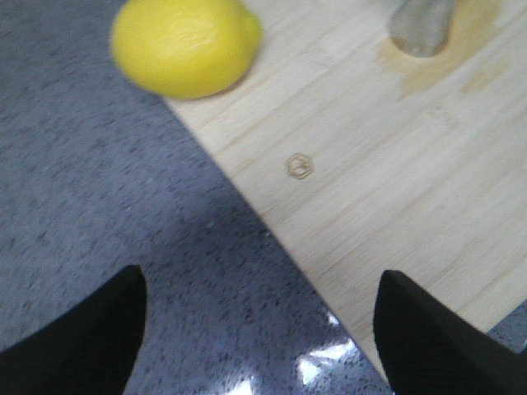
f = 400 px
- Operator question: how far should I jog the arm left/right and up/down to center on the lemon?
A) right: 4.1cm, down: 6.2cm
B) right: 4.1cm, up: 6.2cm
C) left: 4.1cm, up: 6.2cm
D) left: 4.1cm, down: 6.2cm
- C
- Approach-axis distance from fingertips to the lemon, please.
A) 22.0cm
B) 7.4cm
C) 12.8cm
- C
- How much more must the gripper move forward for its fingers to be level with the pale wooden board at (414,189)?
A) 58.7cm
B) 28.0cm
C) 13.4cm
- C
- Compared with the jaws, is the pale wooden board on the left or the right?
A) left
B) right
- B
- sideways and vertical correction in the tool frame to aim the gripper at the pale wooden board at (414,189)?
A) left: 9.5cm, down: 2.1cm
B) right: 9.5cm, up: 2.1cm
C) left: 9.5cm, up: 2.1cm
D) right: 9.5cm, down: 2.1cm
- D
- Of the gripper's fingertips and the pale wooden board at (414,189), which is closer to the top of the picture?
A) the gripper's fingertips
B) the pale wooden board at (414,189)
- B
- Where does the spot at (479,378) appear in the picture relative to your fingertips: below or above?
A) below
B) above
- A
